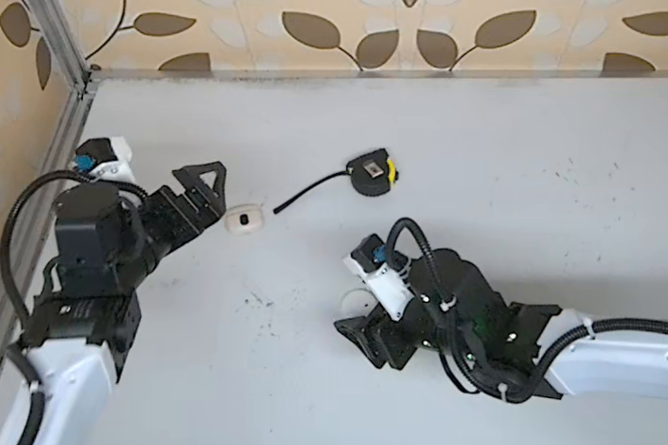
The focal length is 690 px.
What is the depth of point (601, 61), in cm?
124.1
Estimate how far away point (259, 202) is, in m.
1.06
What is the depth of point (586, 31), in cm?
118.8
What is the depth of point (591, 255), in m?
1.01
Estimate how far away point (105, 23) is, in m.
1.19
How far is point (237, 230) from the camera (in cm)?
100.9
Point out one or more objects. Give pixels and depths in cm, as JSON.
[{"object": "black yellow tape measure", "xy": [373, 174], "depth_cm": 105.0}]
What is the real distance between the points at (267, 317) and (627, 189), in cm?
57.8
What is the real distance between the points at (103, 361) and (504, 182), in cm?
69.0
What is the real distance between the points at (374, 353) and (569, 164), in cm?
50.2
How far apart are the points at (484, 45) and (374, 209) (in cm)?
36.7
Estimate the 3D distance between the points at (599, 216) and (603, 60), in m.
0.34
